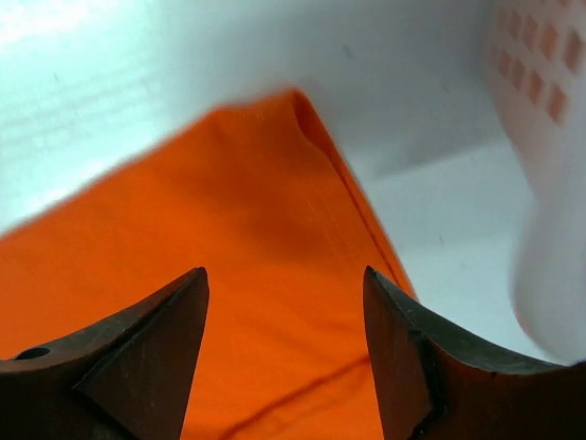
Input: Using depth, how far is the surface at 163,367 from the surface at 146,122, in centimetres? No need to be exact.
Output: About 10 centimetres
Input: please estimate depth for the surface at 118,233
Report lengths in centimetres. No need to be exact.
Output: About 18 centimetres
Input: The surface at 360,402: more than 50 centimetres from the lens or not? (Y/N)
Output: N
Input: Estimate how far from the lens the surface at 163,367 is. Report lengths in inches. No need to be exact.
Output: About 4 inches
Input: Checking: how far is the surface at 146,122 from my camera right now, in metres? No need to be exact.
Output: About 0.16 metres
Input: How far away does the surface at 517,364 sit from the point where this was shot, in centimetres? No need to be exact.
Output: About 6 centimetres
